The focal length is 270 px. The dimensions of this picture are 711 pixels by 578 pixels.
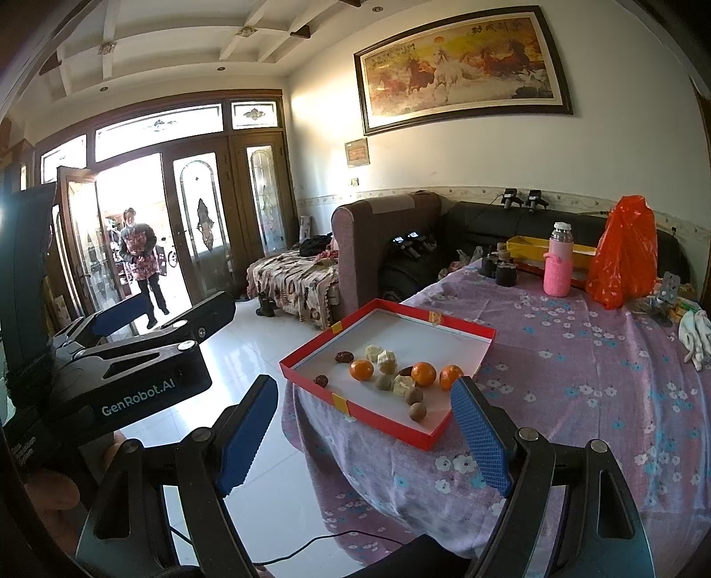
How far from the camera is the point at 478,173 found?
1803 millimetres

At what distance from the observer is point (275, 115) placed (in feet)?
9.441

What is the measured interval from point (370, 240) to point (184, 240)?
87.94 inches

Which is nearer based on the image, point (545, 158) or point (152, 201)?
point (545, 158)

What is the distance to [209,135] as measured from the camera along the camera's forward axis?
92.94 inches

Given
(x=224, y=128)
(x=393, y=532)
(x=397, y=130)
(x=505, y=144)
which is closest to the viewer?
(x=393, y=532)

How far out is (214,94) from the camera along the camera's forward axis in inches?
85.01

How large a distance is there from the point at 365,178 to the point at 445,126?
3.370ft

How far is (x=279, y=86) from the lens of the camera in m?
2.696

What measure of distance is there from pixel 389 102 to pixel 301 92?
4.946 ft

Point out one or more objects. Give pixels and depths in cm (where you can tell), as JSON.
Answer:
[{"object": "orange plastic bag", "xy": [625, 254]}, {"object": "red-rimmed white tray", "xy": [356, 410], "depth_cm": 31.8}, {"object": "pink bottle", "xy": [559, 262], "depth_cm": 54.1}, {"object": "yellow tray", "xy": [533, 247], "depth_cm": 65.8}, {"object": "flowered purple cloth", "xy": [578, 400], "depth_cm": 28.5}]

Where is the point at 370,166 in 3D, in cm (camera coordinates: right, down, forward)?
(7.5, -140.1, 249.5)

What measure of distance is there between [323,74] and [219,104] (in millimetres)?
1300

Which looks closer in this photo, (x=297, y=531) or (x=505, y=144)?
(x=297, y=531)

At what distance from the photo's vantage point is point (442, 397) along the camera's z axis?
1.118ft

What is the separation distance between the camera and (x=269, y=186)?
3142 mm

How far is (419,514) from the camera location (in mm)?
280

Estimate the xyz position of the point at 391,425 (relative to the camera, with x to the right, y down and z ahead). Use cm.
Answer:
(3.2, 13.5, 28.7)
